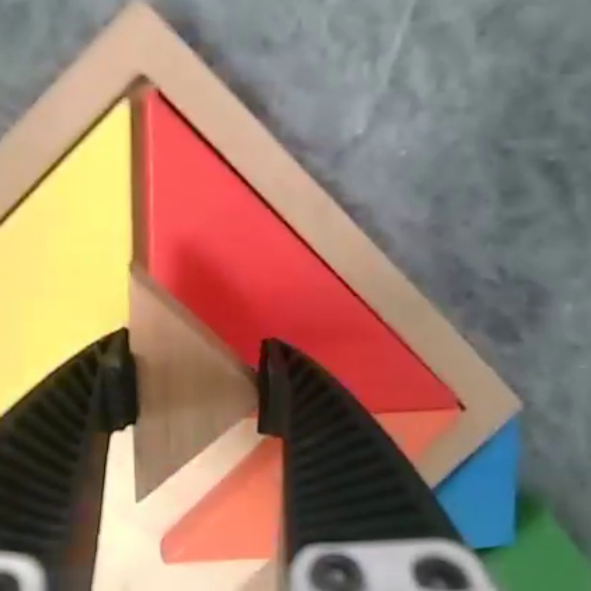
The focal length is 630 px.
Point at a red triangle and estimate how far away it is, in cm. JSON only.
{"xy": [223, 253], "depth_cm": 12.7}
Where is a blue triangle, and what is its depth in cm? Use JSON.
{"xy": [476, 496], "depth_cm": 14.9}
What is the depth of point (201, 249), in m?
0.127
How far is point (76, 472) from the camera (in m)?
0.088
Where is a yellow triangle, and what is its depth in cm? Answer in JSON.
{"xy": [40, 292], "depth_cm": 12.6}
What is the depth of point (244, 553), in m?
0.144
